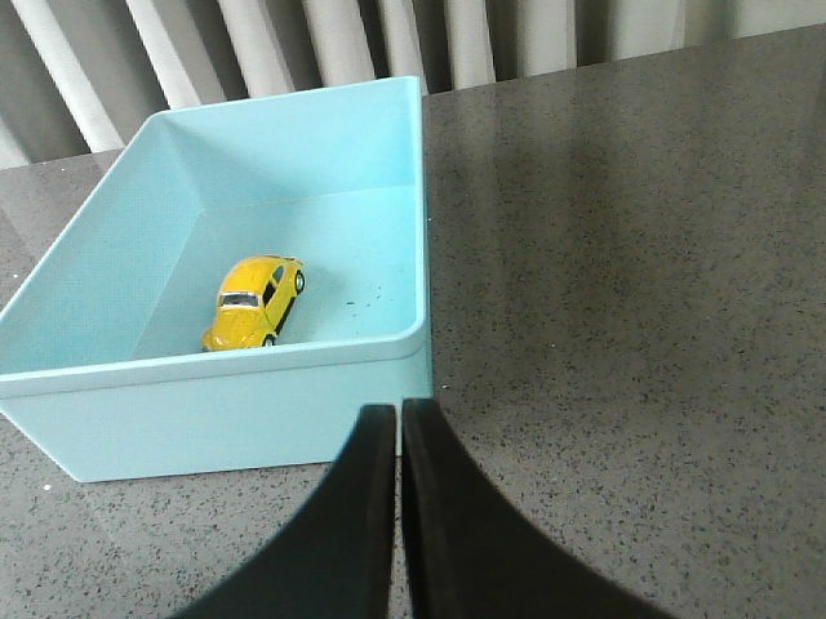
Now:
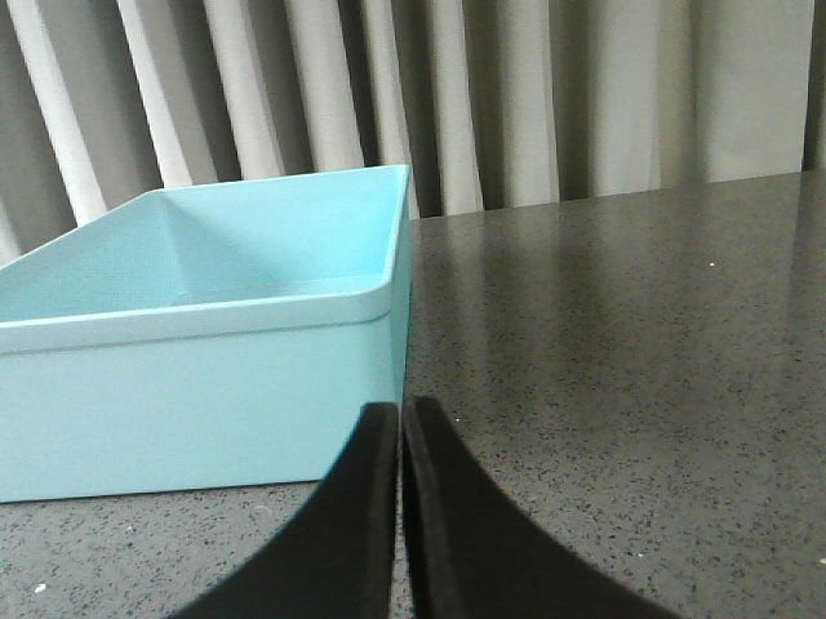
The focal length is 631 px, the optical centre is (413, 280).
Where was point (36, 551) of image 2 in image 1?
[137, 533]
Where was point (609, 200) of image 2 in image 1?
[630, 66]
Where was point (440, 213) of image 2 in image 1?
[450, 86]
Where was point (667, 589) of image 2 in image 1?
[665, 577]
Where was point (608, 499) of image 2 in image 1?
[618, 481]
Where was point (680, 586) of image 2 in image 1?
[676, 573]
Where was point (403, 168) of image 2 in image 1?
[415, 80]
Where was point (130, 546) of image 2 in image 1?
[215, 527]
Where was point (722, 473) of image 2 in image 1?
[718, 452]
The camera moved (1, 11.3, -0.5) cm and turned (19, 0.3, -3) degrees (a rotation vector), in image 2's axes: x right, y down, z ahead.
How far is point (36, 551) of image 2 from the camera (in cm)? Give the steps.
Same point in image 1: (137, 533)
Lens distortion: small
Corrected for the turn = (137, 533) rotated by (-19, -0.3, 3) degrees = (49, 806)
Shift in y = 806 - 551 = 255 px
Pixels from centre = 806 - 280 = 526 px
Depth = (focal length × move down - pixels from centre × move ahead) / shift = (631 × 11.3 - 526 × (-0.5)) / 255 = (7130.3 - (-263)) / 255 = 7393.3 / 255 = 29.0 cm
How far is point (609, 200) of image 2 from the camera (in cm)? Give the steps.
Same point in image 1: (630, 66)
Lens distortion: small
Corrected for the turn = (630, 66) rotated by (-19, -0.3, 3) degrees = (620, 294)
Shift in y = 294 - 200 = 94 px
Pixels from centre = 294 - 280 = 14 px
Depth = (focal length × move down - pixels from centre × move ahead) / shift = (631 × 11.3 - 14 × (-0.5)) / 94 = (7130.3 - (-7)) / 94 = 7137.3 / 94 = 75.9 cm
